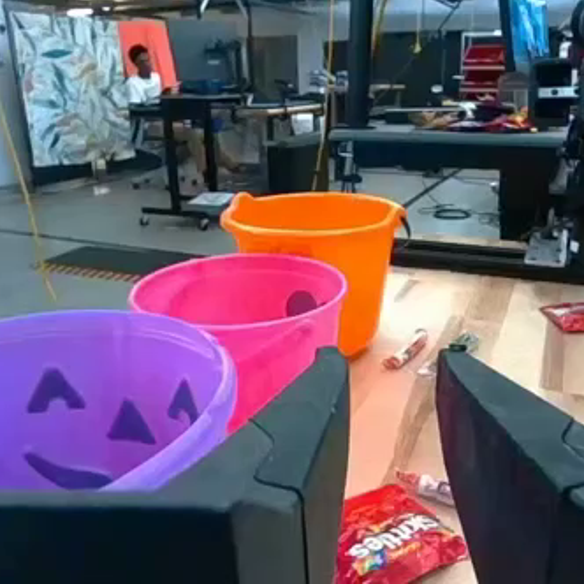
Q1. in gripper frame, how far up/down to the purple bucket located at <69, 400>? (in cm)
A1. Down: 11.0 cm

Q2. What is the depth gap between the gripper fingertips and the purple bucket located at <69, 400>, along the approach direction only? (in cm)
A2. 16.2 cm

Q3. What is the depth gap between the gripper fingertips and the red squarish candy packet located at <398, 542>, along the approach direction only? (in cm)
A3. 13.9 cm

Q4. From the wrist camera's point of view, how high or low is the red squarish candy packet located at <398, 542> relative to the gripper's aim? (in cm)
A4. Down: 18.3 cm

